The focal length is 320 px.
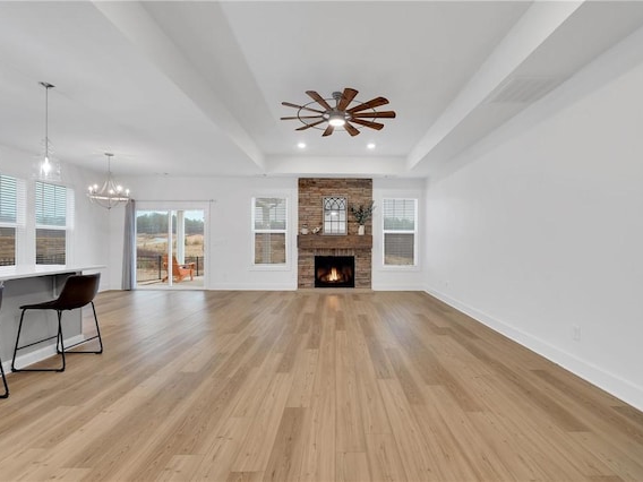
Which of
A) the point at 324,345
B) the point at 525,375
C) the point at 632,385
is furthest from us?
the point at 324,345

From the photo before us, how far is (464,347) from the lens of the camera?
3.52m

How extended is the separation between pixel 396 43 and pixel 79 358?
4425mm

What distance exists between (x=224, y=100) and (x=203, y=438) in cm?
404

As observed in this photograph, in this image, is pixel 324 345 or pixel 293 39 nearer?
pixel 293 39

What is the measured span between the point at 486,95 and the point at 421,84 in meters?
0.82

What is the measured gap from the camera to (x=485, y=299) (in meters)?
4.57

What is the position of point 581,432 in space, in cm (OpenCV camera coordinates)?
(161, 119, 191)

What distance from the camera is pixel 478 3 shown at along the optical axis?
98.5 inches

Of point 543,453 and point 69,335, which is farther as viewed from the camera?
point 69,335

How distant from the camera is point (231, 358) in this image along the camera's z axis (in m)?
3.31

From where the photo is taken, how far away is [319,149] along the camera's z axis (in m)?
6.73

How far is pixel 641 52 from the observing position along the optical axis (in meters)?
2.21

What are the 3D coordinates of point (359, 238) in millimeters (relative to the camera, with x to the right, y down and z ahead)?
(927, -69, 7705)

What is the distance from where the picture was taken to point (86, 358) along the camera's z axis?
11.1 ft

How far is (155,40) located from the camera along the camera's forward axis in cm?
285

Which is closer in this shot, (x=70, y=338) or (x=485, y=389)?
(x=485, y=389)

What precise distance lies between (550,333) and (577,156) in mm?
1730

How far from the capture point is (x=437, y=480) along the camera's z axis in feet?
5.14

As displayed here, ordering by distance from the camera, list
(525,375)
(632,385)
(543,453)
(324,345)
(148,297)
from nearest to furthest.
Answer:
(543,453) < (632,385) < (525,375) < (324,345) < (148,297)

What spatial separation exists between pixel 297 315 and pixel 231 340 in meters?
1.49

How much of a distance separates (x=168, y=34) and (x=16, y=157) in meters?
4.72

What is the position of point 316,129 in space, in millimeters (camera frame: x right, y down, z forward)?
(-71, -1797, 5202)
